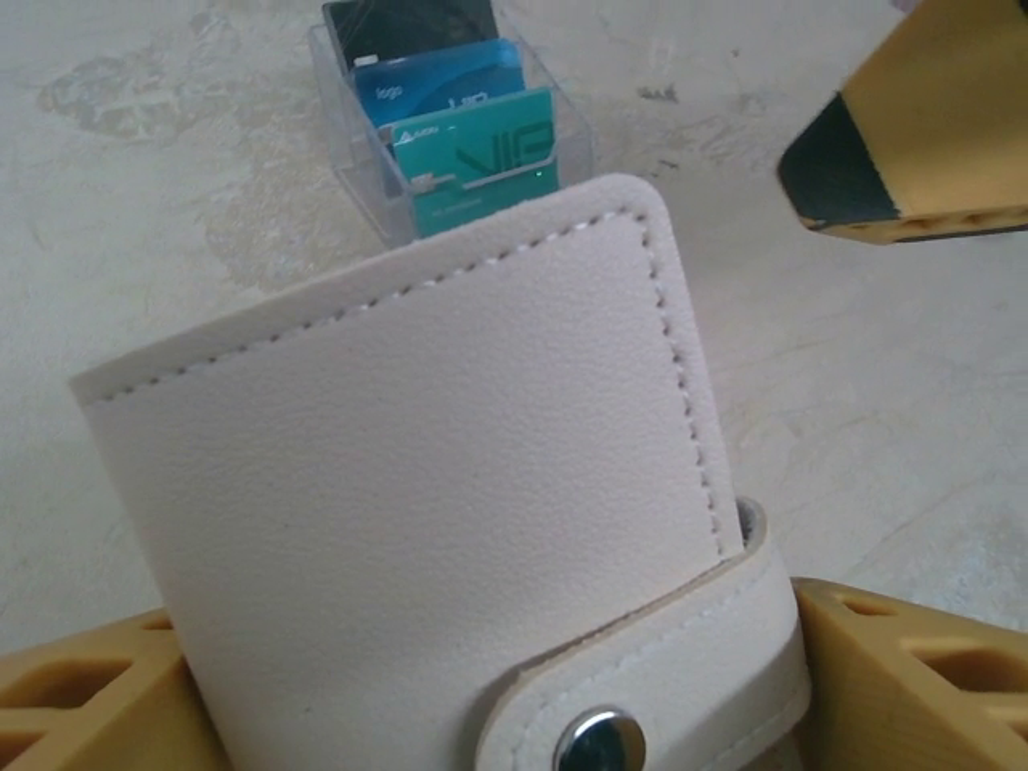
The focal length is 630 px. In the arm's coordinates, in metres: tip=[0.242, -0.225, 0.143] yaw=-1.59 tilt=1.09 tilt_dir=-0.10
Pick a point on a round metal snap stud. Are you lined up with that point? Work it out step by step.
Round metal snap stud: pixel (604, 739)
Spot straight below the gripper: (513, 609)
Gap right in the picture ≈ 0.005 m
Gap up in the picture ≈ -0.020 m
Picture right, in the arm's axes = (cos(yaw), sin(yaw)) = (cos(-1.59), sin(-1.59)) = (-0.019, -1.000)
Picture up, in the arm's axes = (-sin(yaw), cos(yaw)) = (1.000, -0.019)
Move = gap right × picture right + gap up × picture up = 0.005 × (-0.019, -1.000) + (-0.020) × (1.000, -0.019) = (-0.020, -0.005) m
Goal = tip + move = (0.242, -0.225) + (-0.020, -0.005) = (0.222, -0.230) m
Length of the move = √((-0.020)² + (-0.005)²) = 0.021 m
Lined up (within 0.02 m)? 0.021 ≥ 0.02, so no
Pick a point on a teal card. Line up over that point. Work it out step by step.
Teal card: pixel (458, 148)
Spot straight below the gripper: (513, 609)
Gap right in the picture ≈ -0.013 m
Gap up in the picture ≈ 0.230 m
Picture right, in the arm's axes = (cos(yaw), sin(yaw)) = (cos(-1.59), sin(-1.59)) = (-0.019, -1.000)
Picture up, in the arm's axes = (-sin(yaw), cos(yaw)) = (1.000, -0.019)
Move = gap right × picture right + gap up × picture up = -0.013 × (-0.019, -1.000) + 0.230 × (1.000, -0.019) = (0.230, 0.009) m
Goal = tip + move = (0.242, -0.225) + (0.230, 0.009) = (0.472, -0.216) m
Length of the move = √(0.230² + 0.009²) = 0.230 m
Lined up already (within 0.02 m)? 0.230 ≥ 0.02, so no
